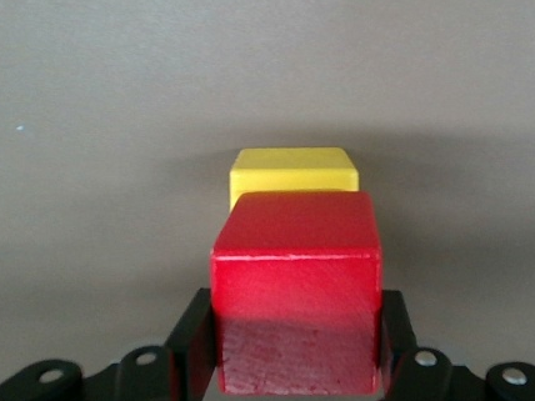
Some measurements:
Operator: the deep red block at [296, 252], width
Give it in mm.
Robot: 50mm
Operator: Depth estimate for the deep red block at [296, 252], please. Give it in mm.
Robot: 142mm
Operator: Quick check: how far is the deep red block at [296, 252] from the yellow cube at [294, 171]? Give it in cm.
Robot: 5.3cm
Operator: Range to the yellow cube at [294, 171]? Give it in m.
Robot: 0.191m
